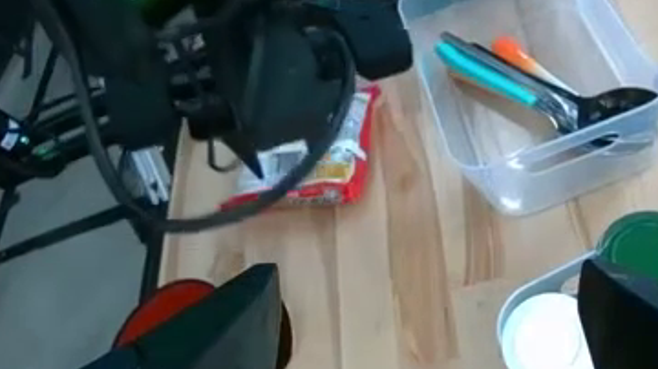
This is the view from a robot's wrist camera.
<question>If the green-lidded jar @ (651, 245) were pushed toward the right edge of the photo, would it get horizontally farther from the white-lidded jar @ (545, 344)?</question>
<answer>yes</answer>
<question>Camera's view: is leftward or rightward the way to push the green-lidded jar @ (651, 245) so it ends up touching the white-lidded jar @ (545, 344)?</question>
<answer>leftward</answer>
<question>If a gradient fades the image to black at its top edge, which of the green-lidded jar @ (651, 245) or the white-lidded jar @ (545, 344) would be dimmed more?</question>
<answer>the green-lidded jar</answer>
